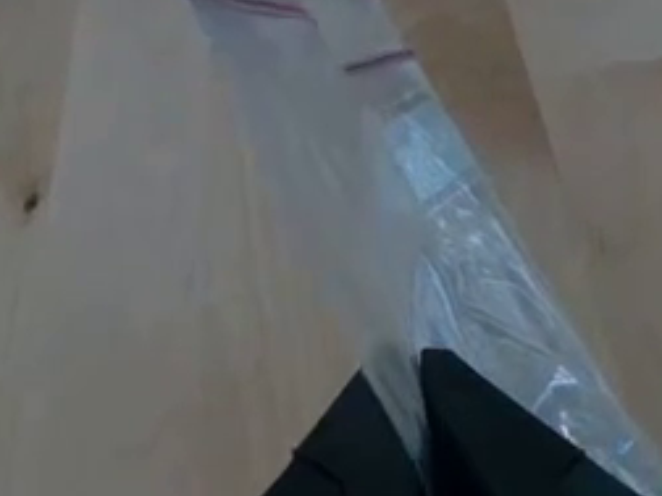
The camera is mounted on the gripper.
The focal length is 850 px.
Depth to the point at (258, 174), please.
0.217 m

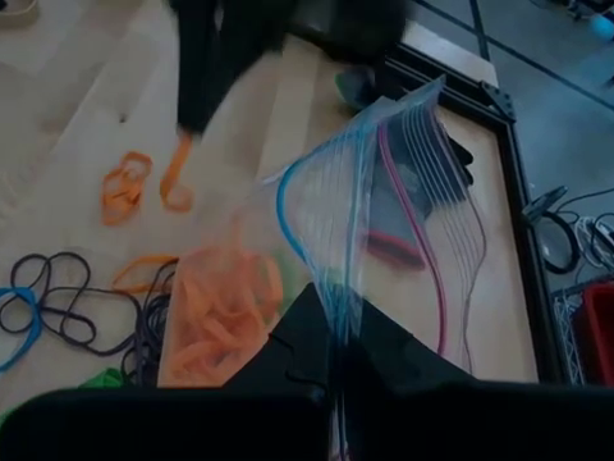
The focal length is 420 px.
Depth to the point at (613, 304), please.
1.196 m

